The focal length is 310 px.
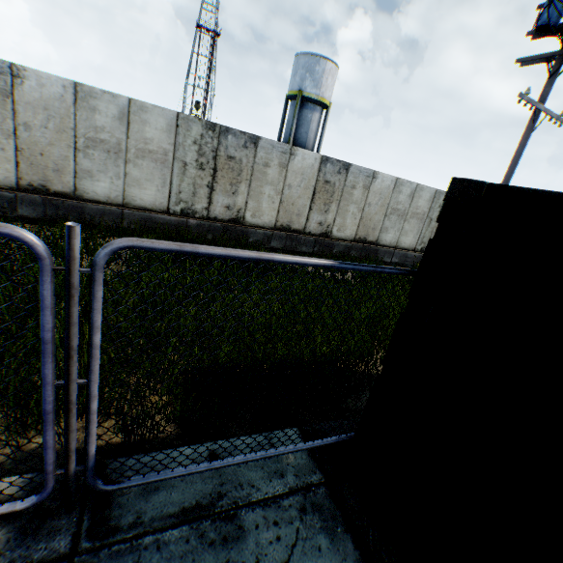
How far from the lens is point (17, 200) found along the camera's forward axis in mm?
8347

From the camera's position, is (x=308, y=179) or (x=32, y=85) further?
(x=308, y=179)

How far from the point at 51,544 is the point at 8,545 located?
0.85 ft

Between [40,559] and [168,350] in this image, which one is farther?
[168,350]

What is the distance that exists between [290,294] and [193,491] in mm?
4610

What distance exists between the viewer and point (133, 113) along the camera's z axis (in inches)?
336

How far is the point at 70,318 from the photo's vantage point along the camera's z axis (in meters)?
1.85

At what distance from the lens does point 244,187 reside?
10.4 m

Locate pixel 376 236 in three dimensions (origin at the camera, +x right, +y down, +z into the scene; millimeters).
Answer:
(4163, -2008, 13329)

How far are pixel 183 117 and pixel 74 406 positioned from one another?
8987 millimetres

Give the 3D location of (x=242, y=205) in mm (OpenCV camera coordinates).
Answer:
(-1300, -2641, 10628)

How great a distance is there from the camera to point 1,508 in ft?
7.19

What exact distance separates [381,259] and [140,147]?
9739 mm

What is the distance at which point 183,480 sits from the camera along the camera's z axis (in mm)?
2809

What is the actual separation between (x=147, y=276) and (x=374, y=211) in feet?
32.0

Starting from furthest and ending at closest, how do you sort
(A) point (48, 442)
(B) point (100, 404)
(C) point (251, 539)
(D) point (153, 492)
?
1. (B) point (100, 404)
2. (D) point (153, 492)
3. (C) point (251, 539)
4. (A) point (48, 442)

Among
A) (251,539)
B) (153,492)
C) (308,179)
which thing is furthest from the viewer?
(308,179)

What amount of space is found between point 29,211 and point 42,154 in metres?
1.58

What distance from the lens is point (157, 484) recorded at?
2.73 meters

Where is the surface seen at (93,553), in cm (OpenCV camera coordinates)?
(-130, 188, 221)

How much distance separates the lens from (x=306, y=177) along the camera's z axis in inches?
436

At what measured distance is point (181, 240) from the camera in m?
9.22
